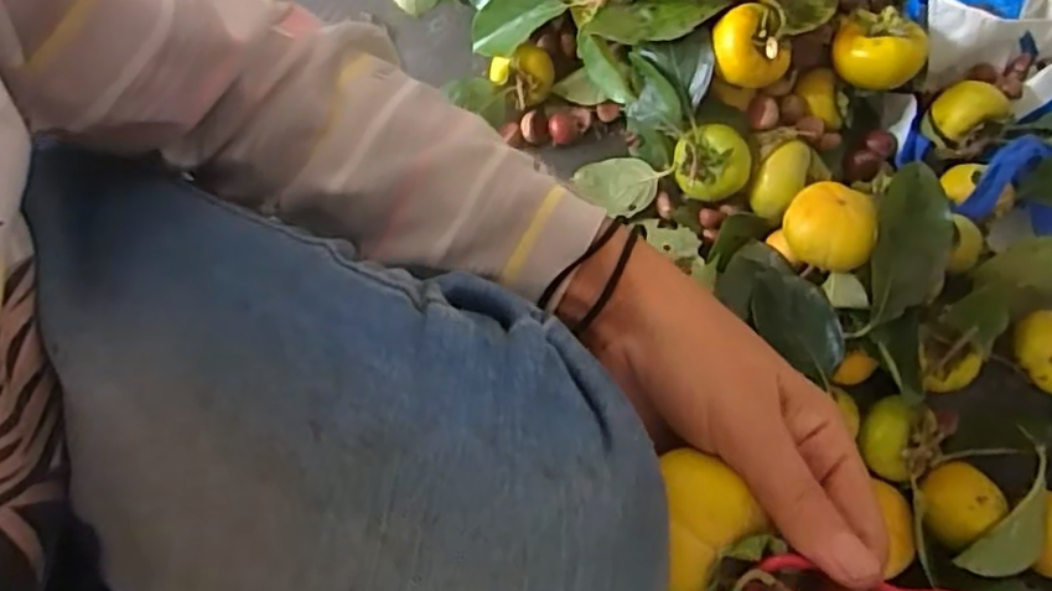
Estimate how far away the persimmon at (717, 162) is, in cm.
62.2
